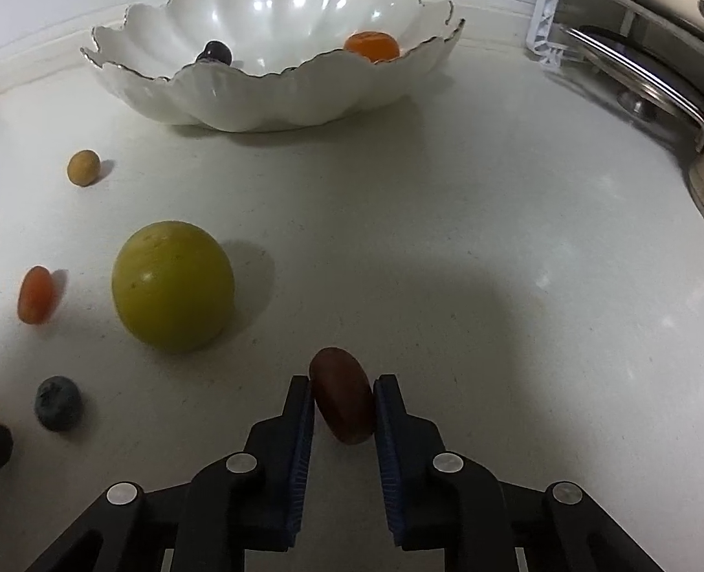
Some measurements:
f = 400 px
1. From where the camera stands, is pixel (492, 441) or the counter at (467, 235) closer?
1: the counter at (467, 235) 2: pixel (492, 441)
2
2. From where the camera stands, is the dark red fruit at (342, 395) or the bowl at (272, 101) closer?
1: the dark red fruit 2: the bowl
1
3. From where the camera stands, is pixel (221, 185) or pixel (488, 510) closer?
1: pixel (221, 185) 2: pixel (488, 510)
2
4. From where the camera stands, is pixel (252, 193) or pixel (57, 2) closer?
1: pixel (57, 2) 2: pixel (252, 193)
2
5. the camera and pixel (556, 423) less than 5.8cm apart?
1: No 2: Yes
1
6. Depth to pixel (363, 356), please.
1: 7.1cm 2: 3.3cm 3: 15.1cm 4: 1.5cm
3
